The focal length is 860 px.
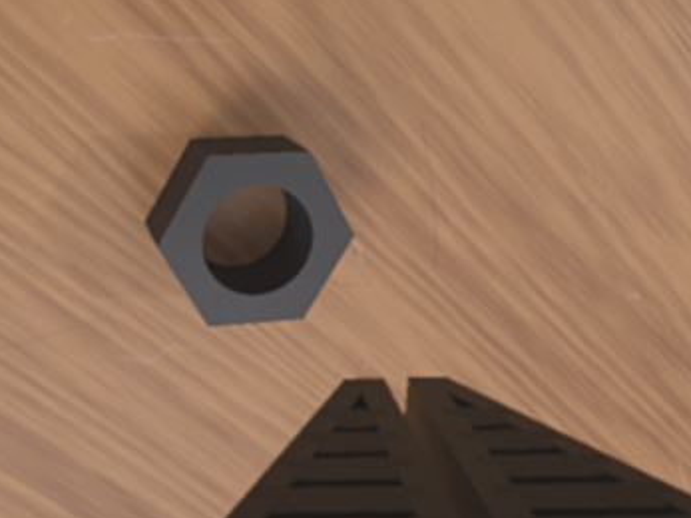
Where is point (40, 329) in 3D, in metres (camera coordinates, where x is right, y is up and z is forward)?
(-0.060, -0.014, 0.163)

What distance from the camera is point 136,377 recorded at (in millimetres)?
173

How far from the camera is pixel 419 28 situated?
172mm

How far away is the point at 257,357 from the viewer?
0.597 feet

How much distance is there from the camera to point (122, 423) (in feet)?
0.576

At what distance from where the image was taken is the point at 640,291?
0.211 metres

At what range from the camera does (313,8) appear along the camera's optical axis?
163 mm

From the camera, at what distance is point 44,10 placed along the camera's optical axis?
0.145m

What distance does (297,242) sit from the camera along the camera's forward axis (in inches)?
6.55

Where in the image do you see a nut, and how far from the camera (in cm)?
(287, 259), 16.7 cm

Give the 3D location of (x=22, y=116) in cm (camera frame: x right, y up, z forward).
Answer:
(-5.9, 2.6, 14.9)
